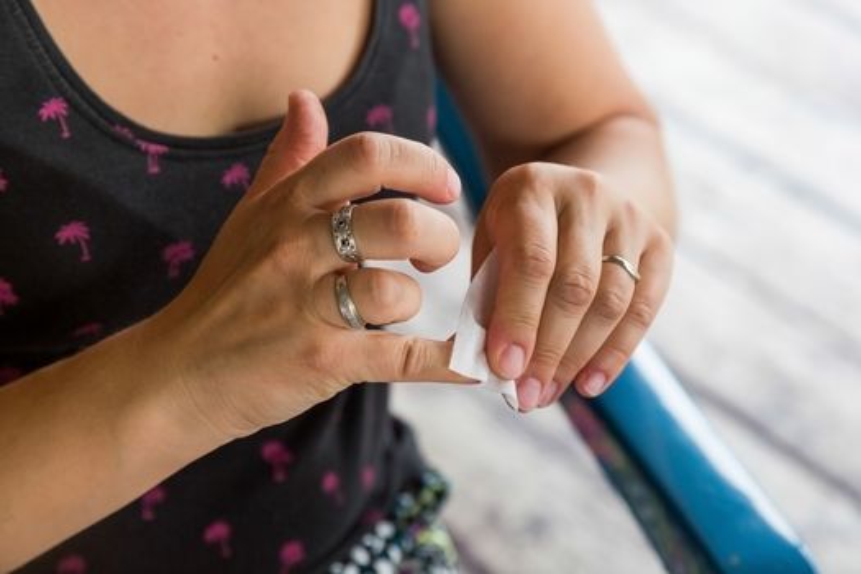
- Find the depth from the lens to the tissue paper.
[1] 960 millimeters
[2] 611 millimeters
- [2]
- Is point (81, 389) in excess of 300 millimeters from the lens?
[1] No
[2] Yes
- [2]
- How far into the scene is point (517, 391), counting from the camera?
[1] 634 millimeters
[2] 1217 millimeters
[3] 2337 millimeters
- [1]
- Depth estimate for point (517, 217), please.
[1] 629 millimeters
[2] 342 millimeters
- [1]
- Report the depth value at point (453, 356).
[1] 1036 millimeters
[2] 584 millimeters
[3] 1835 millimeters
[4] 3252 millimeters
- [2]
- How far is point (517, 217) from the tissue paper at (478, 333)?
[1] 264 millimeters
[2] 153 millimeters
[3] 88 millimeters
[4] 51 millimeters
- [4]
